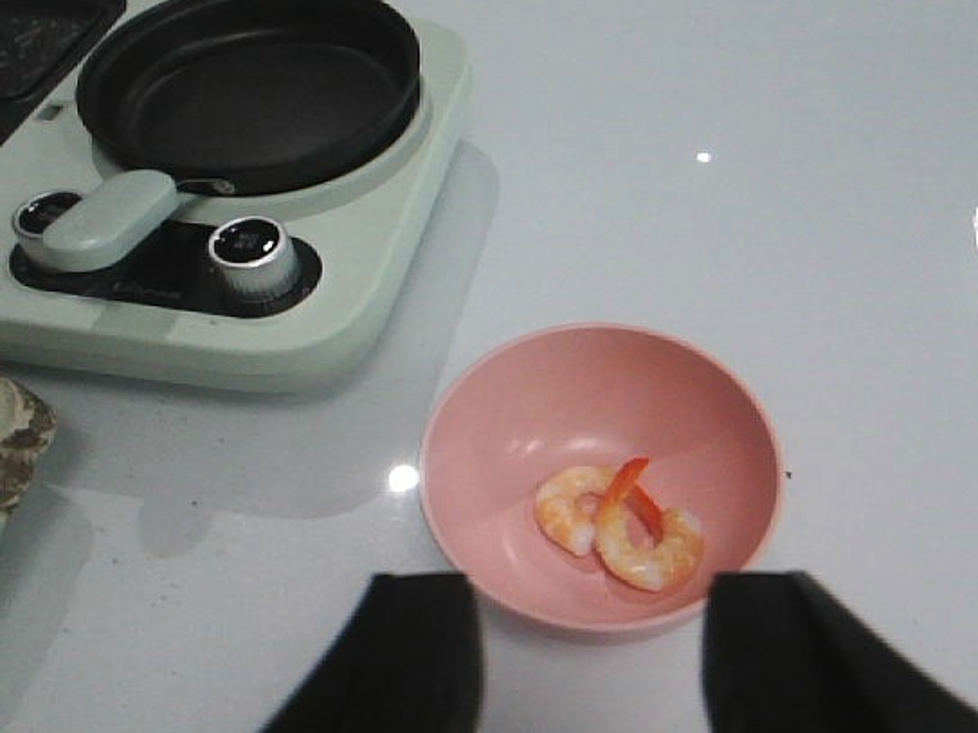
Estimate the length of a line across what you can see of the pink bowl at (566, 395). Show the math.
Physical span ≈ 13.2 cm
Edge pixels: (422, 478), (780, 478)
Apparent span = 780 − 422 = 358 px
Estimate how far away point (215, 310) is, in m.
0.37
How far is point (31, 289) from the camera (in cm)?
37.3
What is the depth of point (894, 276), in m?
0.46
